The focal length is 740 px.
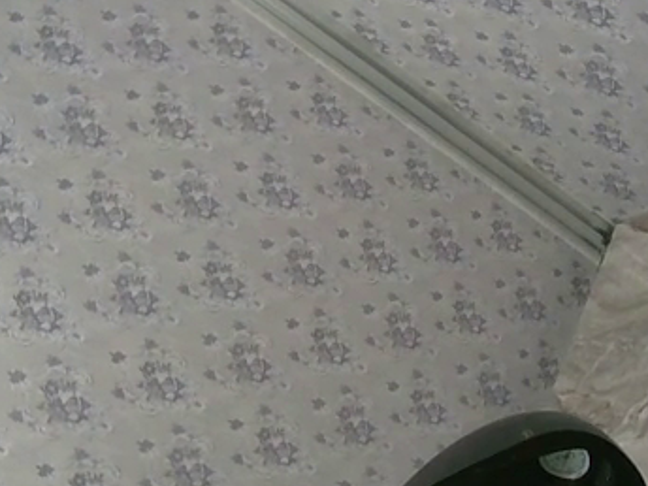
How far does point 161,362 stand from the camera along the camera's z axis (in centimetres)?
71.7

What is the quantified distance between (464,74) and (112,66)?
36.9 centimetres

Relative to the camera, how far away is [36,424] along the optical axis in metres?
0.668

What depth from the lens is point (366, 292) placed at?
2.642 feet

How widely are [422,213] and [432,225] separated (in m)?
0.017

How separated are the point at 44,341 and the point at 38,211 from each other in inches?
4.82

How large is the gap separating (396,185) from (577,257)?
25.9 cm

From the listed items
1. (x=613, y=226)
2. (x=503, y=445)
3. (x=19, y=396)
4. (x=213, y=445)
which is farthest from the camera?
(x=613, y=226)

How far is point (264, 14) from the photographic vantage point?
32.80 inches

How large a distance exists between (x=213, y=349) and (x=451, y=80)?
1.280 ft

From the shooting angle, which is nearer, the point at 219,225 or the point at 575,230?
the point at 219,225

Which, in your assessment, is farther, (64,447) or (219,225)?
(219,225)

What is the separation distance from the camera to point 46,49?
748 millimetres

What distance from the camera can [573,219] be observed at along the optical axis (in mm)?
897

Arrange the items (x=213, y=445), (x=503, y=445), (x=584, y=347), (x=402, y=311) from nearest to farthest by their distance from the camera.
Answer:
(x=503, y=445)
(x=213, y=445)
(x=584, y=347)
(x=402, y=311)

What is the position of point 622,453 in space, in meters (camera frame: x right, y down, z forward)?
(0.040, 0.028, 0.095)

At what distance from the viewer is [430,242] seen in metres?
0.846

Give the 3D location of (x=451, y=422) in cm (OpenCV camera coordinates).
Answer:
(14.2, 20.0, 80.4)

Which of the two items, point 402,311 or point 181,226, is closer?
point 181,226

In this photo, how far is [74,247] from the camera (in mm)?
714

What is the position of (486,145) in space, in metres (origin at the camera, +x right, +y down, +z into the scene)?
(0.195, -0.116, 0.873)

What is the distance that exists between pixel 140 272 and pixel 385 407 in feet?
0.950

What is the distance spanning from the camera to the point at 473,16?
0.723 metres
